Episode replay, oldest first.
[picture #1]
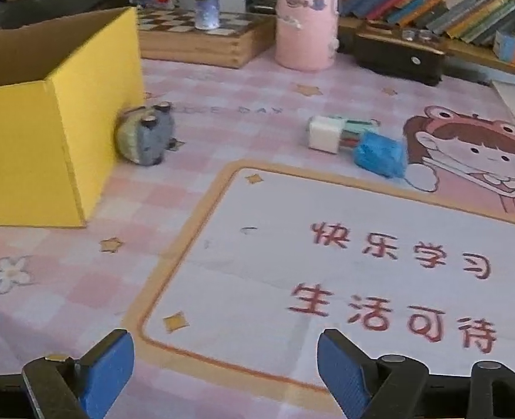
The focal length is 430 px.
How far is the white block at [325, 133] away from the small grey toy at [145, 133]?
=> 157 millimeters
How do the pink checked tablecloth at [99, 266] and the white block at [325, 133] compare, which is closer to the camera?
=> the pink checked tablecloth
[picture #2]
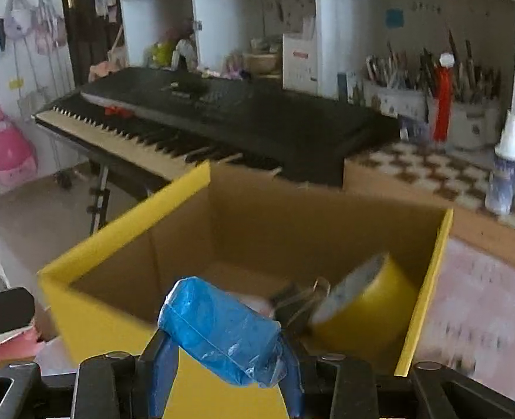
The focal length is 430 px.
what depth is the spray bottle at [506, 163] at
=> 435 millimeters
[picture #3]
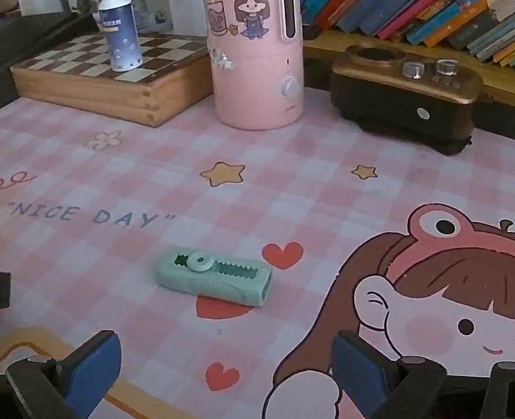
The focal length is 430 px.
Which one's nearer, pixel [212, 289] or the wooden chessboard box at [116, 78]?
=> pixel [212, 289]
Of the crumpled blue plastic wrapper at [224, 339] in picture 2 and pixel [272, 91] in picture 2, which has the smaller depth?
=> the crumpled blue plastic wrapper at [224, 339] in picture 2
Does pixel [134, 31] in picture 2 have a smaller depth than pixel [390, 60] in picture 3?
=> nope
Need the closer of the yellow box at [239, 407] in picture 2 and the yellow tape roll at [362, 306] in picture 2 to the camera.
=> the yellow box
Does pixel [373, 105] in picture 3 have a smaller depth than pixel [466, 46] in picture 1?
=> yep
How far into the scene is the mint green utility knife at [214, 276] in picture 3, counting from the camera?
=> 236 millimeters
